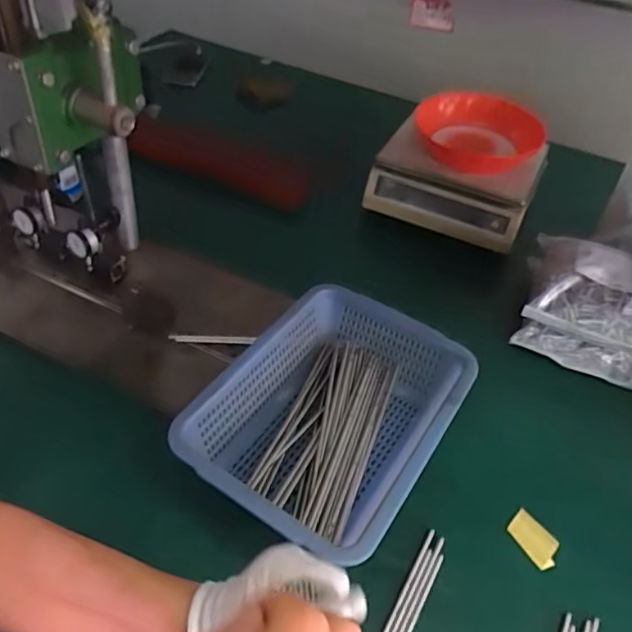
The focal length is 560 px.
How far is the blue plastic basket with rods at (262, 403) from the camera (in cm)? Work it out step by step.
Endpoints: (388, 305), (260, 520)
True span ~ 28.3 cm
Span in the image = sqrt((388 - 260)**2 + (520 - 305)**2) = 250 px
Depth = focal length * true span / span in the image = 560 * 28.3 / 250 = 63.4 cm
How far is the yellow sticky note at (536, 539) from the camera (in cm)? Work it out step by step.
Endpoints: (510, 520), (554, 564)
True span ~ 6.6 cm
Span in the image = sqrt((554 - 510)**2 + (564 - 520)**2) = 62 px
Depth = focal length * true span / span in the image = 560 * 6.6 / 62 = 59.6 cm
